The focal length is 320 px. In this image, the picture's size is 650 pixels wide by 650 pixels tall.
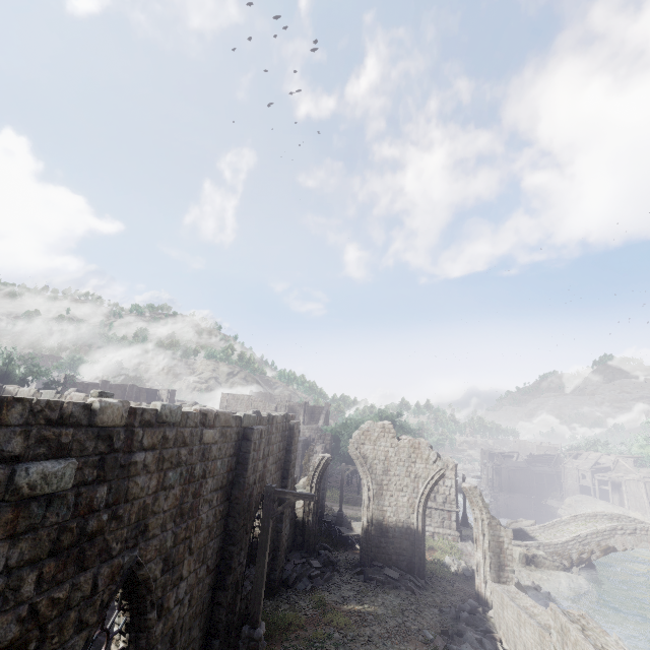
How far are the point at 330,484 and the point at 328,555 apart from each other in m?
30.8

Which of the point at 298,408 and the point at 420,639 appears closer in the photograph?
the point at 420,639

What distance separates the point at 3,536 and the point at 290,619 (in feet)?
37.6

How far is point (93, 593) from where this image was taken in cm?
495

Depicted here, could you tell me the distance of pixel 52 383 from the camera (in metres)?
34.8

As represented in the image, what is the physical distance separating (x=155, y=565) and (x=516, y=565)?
1095 inches

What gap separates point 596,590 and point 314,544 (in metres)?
21.1

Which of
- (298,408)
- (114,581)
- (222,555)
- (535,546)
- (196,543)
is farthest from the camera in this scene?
(298,408)

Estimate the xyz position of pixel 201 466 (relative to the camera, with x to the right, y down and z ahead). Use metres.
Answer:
(-3.02, 3.46, 7.95)

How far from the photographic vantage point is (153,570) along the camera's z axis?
6.29m

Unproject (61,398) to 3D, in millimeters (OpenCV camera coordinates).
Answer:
(-9567, 2673, 11797)

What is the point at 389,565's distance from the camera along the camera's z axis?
17172 millimetres

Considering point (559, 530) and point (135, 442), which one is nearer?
point (135, 442)

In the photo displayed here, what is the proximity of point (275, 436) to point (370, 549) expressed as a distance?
936cm

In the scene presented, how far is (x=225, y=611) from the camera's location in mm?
9000

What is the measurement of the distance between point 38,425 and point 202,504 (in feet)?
17.1

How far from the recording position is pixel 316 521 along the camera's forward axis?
18500 millimetres

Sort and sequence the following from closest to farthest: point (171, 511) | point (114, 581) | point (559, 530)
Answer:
1. point (114, 581)
2. point (171, 511)
3. point (559, 530)

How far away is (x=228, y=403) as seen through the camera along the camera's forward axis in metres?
63.7

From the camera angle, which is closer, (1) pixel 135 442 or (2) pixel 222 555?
(1) pixel 135 442

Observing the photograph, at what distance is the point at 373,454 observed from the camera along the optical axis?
18.8 m

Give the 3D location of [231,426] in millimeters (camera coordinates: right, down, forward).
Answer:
(-2703, 2908, 9352)

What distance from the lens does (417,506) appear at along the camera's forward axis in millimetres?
17594
